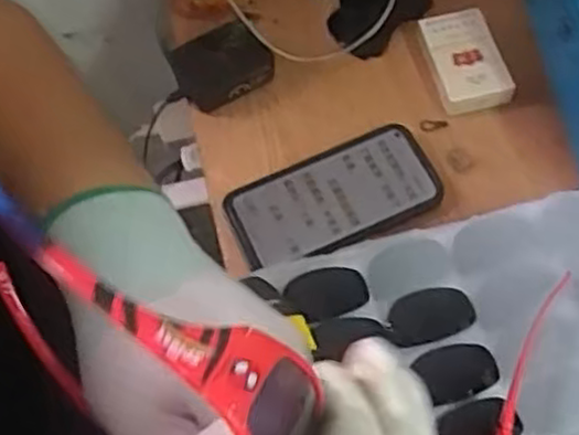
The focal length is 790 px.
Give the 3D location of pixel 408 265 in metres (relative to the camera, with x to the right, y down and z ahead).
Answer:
(0.076, 0.031, 0.503)

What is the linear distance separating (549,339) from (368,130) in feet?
0.823

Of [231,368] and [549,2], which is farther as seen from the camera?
[549,2]

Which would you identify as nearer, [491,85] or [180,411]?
[180,411]

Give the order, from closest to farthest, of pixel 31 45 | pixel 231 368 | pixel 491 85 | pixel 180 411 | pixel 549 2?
pixel 231 368 < pixel 180 411 < pixel 31 45 < pixel 549 2 < pixel 491 85

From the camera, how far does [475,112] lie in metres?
0.666

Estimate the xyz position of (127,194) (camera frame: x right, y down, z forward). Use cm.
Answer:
(-6.8, -0.9, 33.3)

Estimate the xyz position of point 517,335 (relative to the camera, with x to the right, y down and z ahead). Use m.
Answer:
(0.139, 0.072, 0.480)

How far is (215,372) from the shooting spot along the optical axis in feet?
0.668

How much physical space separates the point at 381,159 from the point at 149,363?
390 mm

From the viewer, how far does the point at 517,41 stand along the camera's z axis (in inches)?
26.72

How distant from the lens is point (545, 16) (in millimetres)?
598

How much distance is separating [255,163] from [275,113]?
1.90 inches

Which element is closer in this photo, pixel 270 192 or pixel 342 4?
pixel 270 192

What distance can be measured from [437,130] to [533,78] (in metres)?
0.097

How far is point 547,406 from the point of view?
46.6 cm

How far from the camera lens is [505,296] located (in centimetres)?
49.1

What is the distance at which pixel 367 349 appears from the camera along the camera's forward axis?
0.907 feet

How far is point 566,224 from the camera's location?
501 millimetres

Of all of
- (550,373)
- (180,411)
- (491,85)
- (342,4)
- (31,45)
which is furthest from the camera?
(342,4)

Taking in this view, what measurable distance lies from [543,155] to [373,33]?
18.7cm

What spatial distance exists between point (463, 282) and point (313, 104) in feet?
0.800

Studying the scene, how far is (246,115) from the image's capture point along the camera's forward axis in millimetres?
672
